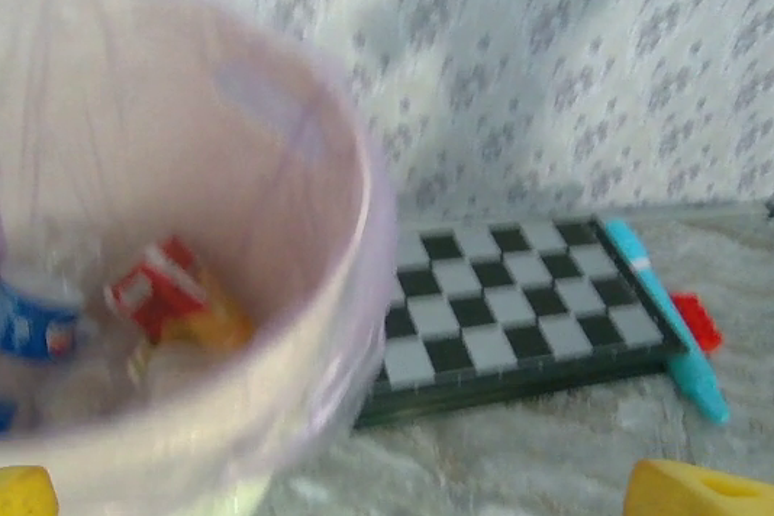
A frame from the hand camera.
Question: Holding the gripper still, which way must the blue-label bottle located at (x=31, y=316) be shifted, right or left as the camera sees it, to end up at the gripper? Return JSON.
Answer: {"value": "right"}

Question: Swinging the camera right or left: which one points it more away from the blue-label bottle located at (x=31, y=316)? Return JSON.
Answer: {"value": "right"}

